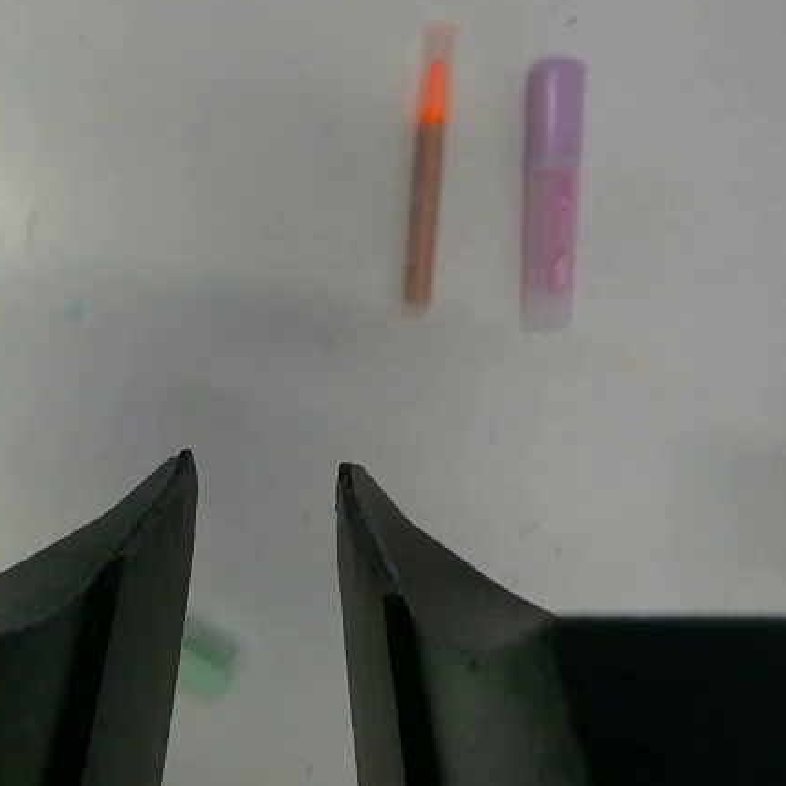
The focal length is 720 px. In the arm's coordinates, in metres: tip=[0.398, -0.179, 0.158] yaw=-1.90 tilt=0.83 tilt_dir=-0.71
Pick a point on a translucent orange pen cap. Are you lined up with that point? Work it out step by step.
Translucent orange pen cap: pixel (438, 37)
Spot straight below the gripper: (147, 391)
Error right in the image ≈ 0.123 m
Error up in the image ≈ 0.147 m
Image right, in the arm's axes = (cos(yaw), sin(yaw)) = (cos(-1.90), sin(-1.90)) = (-0.323, -0.946)
Image up, in the arm's axes = (-sin(yaw), cos(yaw)) = (0.946, -0.323)
Move = error right × image right + error up × image up = 0.123 × (-0.323, -0.946) + 0.147 × (0.946, -0.323) = (0.099, -0.164) m
New position = tip + move = (0.398, -0.179) + (0.099, -0.164) = (0.497, -0.343) m
Length of the move = √(0.099² + (-0.164)²) = 0.192 m
Lined up (within 0.02 m)? 0.192 ≥ 0.02, so no
